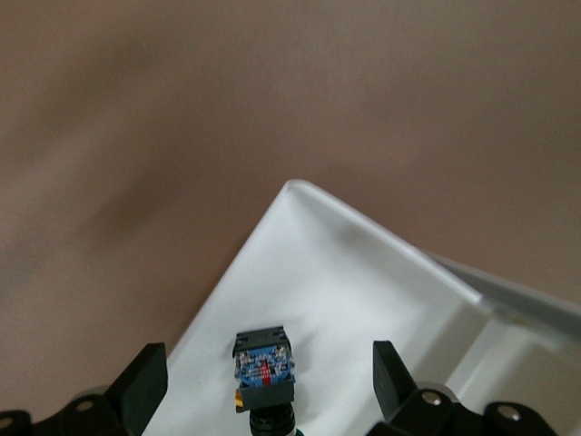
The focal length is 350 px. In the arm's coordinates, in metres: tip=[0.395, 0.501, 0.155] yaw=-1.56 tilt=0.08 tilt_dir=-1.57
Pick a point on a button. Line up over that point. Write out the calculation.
Button: at (265, 368)
Where the gripper would land: (266, 293)
Error right in the picture ≈ -0.001 m
Error up in the picture ≈ -0.044 m
Picture right, in the arm's axes = (cos(yaw), sin(yaw)) = (cos(-1.56), sin(-1.56)) = (0.011, -1.000)
Picture up, in the arm's axes = (-sin(yaw), cos(yaw)) = (1.000, 0.011)
Move = error right · picture right + error up · picture up = -0.001 · (0.011, -1.000) + (-0.044) · (1.000, 0.011) = (-0.044, 0.001) m
Goal = tip + move = (0.395, 0.501) + (-0.044, 0.001) = (0.351, 0.502) m
Length of the move = √((-0.044)² + 0.001²) = 0.044 m
Lined up before the move (within 0.02 m)? 0.044 ≥ 0.02, so no
